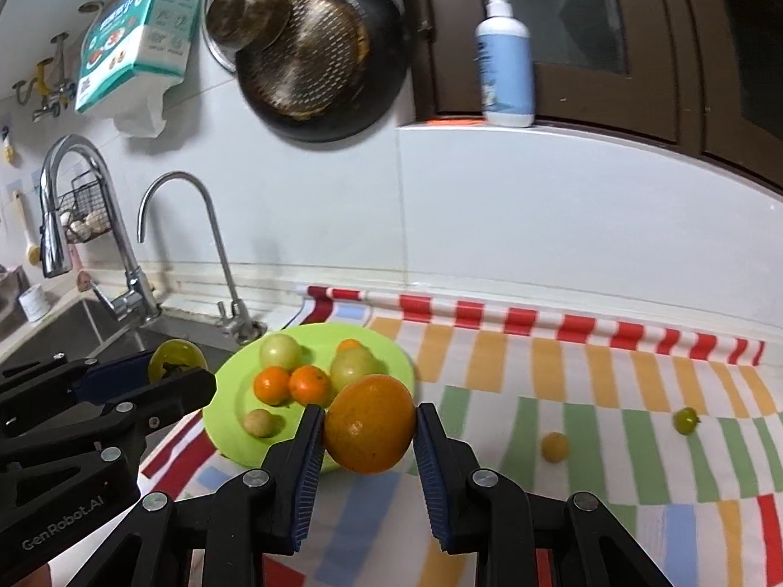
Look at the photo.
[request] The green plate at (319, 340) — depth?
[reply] roughly 41.9 cm
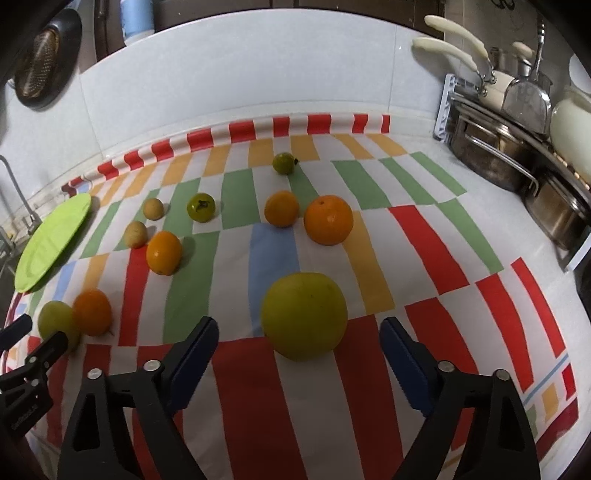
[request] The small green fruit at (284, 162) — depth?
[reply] roughly 26.0 cm
